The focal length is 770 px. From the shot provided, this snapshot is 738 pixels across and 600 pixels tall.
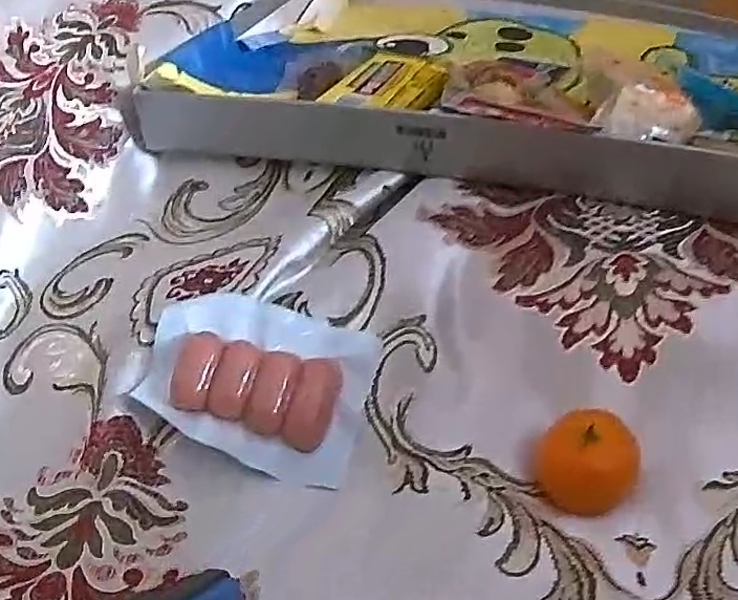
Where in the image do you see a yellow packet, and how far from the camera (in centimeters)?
(384,84), 43.0 centimeters

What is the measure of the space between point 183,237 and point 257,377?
0.13 meters

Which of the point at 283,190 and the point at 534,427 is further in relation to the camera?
the point at 283,190

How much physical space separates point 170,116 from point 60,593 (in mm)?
262

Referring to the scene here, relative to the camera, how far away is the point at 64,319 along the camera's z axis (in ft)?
1.12

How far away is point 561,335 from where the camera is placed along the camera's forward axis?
1.001 feet

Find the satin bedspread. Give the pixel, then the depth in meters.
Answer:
(384, 295), 0.322 meters

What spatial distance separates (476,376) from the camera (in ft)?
0.99

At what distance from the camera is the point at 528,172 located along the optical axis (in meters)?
0.35

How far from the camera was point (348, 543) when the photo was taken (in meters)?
0.25

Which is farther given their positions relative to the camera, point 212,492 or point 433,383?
point 433,383

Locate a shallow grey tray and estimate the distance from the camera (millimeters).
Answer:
[468,153], 359 millimeters

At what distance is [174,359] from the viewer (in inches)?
11.91

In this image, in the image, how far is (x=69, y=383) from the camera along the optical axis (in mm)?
317

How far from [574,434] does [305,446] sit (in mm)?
99

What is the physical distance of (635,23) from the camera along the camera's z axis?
52.7cm

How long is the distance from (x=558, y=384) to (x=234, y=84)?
0.954 ft

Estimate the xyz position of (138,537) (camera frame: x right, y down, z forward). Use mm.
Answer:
(-82, 79, 255)

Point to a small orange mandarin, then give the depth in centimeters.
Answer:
(586,462), 25.0 centimeters

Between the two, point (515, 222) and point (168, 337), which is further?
point (515, 222)

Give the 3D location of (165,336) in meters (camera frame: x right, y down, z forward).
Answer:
(-0.082, 0.013, 0.308)
